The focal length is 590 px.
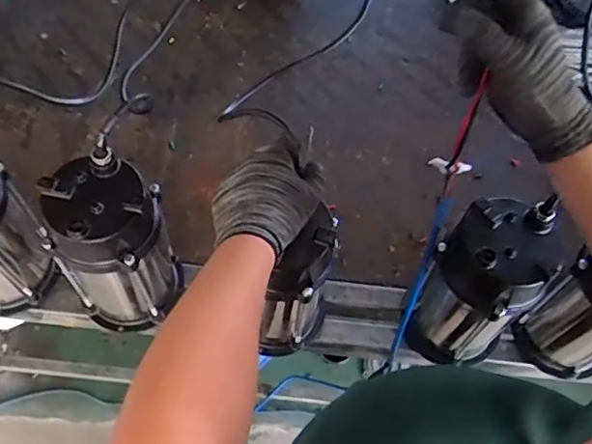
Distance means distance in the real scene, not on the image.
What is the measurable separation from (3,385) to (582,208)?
145.7 centimetres

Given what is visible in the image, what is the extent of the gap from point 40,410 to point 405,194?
1.127 m

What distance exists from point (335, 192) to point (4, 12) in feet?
2.370

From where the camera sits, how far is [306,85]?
1066 millimetres

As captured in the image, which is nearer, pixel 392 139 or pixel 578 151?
pixel 578 151

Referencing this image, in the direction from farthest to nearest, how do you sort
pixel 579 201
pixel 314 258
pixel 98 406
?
1. pixel 98 406
2. pixel 314 258
3. pixel 579 201

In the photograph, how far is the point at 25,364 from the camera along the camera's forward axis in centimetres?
137.6

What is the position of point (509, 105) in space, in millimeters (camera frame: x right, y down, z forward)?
(179, -98, 493)

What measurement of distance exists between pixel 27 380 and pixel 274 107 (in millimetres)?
990

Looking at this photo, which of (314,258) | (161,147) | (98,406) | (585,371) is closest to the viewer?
(314,258)

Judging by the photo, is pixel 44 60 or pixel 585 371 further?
pixel 44 60

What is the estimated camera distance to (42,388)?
1.502 m

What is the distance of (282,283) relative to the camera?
2.078ft

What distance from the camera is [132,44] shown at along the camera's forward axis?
1.070 meters

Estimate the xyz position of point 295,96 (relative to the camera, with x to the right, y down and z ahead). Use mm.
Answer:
(-2, -227, 1058)

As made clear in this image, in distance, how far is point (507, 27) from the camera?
0.490 metres

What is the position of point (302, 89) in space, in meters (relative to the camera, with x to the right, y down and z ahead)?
(0.012, -0.240, 1.064)

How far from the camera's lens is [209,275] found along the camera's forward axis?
1.605 feet

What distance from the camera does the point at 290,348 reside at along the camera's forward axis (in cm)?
81.1

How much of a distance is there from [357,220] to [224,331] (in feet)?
1.696

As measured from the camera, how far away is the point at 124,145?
96.4 centimetres

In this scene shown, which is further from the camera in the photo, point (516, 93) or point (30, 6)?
point (30, 6)

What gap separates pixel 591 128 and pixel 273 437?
1247 mm
